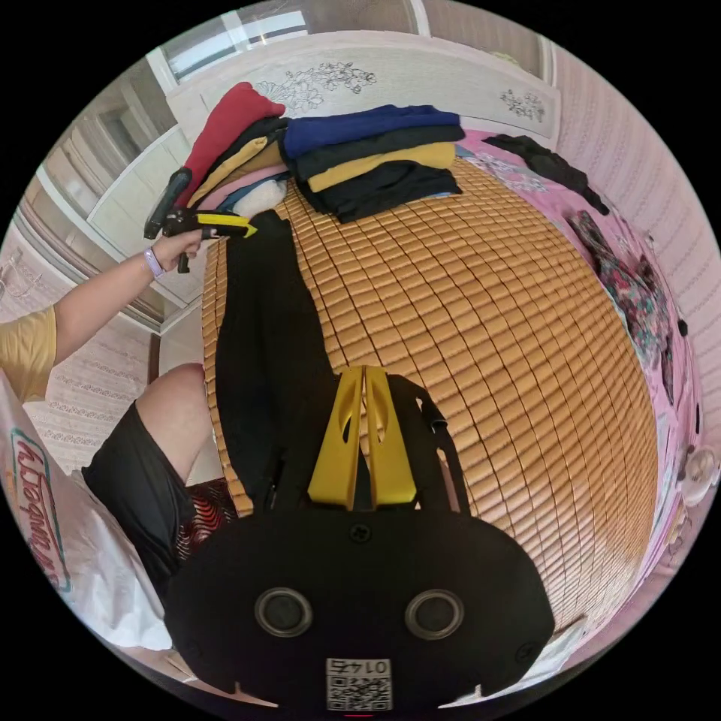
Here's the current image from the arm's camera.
Compute the depth of the spot at pixel (294, 301) in camera coordinates. In inches, please.
about 10.6 inches
farther from camera: the spot at pixel (242, 310) or the spot at pixel (412, 532)?
the spot at pixel (242, 310)
How far is the spot at pixel (246, 272) from me, looking through this camera? In inches, please.
about 12.0 inches
